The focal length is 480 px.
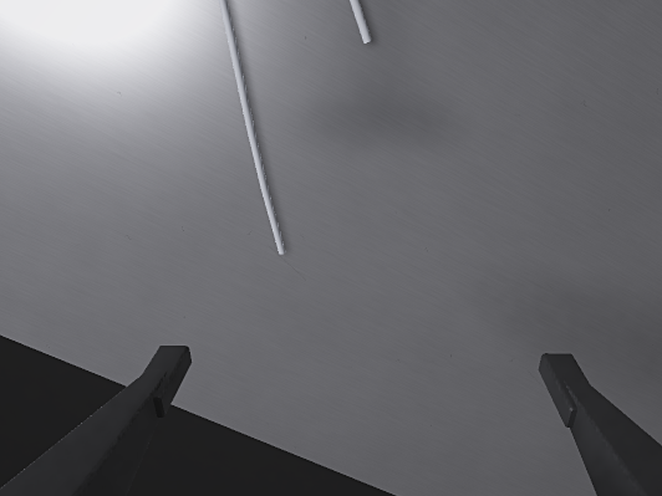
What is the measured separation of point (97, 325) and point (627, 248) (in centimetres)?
34.9

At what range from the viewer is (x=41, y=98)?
0.28 metres

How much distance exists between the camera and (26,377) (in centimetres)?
145.3

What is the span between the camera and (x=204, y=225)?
0.30m

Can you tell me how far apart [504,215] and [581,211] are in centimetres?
4.4

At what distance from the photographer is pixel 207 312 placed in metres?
0.33

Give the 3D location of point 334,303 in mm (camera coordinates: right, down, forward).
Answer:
(2, 37, 318)

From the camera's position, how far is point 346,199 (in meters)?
0.29

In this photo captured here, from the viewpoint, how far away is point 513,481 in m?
0.37

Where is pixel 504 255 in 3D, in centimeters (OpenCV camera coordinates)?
(10.6, 0.5, 29.3)

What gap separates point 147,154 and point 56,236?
0.09m

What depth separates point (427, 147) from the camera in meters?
0.27

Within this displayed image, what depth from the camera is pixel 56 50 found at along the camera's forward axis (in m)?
0.27

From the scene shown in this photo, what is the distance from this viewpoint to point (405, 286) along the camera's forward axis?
30.8 centimetres

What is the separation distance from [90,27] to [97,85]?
0.03 m

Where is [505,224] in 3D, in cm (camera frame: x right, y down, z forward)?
(10.4, -1.4, 28.4)
